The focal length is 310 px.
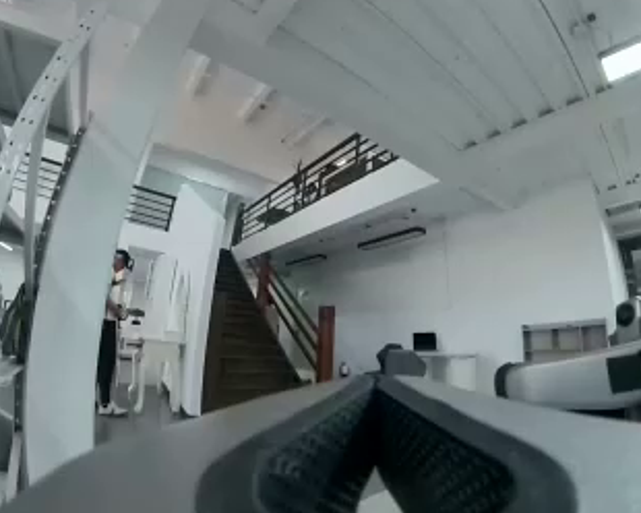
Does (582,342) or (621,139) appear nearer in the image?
(621,139)

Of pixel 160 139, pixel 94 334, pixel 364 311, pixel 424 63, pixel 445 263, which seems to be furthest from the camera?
pixel 160 139

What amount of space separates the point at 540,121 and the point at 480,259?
1.881 metres

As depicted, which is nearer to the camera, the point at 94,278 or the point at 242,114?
the point at 94,278

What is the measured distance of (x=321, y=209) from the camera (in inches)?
166.22

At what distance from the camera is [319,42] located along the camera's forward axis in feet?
5.149

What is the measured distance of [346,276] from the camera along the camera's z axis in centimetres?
522.7

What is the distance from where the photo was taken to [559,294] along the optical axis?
2.610 m

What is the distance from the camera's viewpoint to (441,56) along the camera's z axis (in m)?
1.549

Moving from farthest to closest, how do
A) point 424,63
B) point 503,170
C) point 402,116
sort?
point 503,170, point 402,116, point 424,63

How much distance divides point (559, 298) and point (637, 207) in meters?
2.156

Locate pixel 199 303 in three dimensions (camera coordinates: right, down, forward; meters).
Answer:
(-1.165, 0.452, 2.975)

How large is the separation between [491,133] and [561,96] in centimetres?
64.7

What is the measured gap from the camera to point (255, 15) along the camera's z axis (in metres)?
1.391

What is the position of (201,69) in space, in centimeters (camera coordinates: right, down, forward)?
(-240.2, -353.6, 534.6)

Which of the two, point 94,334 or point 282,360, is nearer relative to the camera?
point 94,334

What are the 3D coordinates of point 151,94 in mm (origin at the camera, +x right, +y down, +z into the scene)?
(-673, -610, 1071)

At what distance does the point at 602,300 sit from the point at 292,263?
516.6 cm

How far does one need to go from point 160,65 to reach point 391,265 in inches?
154.14

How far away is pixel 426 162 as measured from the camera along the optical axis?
2.339 metres

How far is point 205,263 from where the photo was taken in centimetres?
305.7

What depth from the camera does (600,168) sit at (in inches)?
93.28

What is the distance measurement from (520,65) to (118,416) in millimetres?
4213
